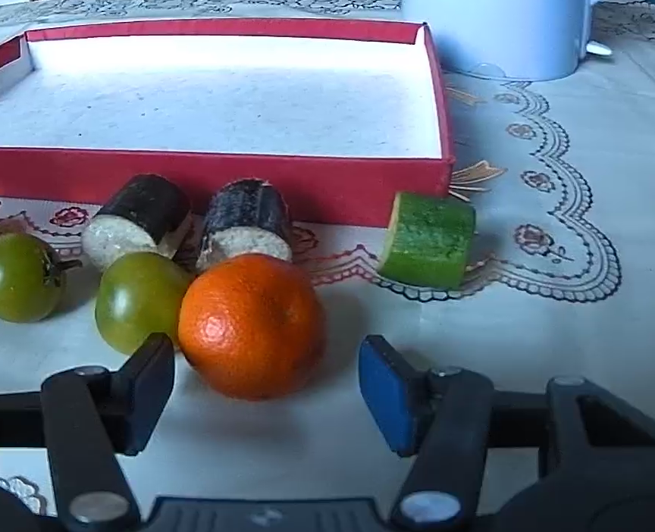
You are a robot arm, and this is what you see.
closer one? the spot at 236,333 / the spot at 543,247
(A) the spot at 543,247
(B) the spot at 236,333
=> B
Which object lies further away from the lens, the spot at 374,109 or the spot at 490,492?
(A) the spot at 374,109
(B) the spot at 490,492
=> A
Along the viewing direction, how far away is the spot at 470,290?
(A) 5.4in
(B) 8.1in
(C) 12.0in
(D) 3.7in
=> B
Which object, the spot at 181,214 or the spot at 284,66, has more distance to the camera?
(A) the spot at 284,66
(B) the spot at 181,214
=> A
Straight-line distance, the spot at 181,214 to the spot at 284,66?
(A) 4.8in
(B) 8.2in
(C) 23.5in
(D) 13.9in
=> B
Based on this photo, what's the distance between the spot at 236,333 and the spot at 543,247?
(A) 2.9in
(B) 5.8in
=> B
